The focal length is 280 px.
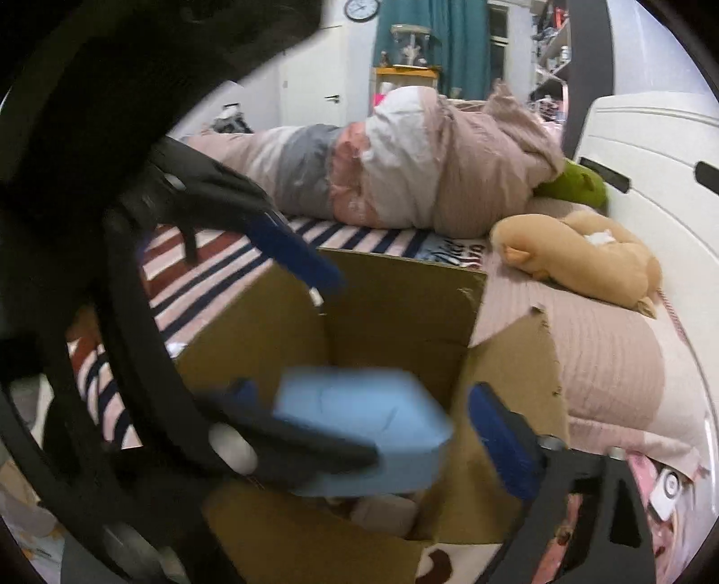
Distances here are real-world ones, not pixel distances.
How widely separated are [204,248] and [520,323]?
0.646 metres

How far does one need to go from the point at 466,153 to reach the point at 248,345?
514mm

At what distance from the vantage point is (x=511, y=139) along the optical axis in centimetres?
44.8

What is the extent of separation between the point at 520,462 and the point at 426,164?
52.3 centimetres

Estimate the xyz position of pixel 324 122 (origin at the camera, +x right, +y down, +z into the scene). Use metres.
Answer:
(-0.422, -2.219, 2.795)

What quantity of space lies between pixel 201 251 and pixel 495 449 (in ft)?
2.165

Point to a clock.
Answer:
(361,7)

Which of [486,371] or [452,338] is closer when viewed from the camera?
[486,371]

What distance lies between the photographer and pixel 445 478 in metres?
0.140

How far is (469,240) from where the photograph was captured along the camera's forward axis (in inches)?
24.53

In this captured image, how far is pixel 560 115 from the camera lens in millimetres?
1114

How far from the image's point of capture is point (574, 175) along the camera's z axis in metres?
0.500

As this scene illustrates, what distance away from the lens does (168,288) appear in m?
0.449

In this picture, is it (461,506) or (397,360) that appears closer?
(461,506)

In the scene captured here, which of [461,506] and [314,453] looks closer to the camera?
[314,453]

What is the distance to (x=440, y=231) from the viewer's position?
2.027ft

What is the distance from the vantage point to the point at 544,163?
44.6 cm

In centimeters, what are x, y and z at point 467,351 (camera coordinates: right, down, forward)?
(8.6, 3.6, 20.7)
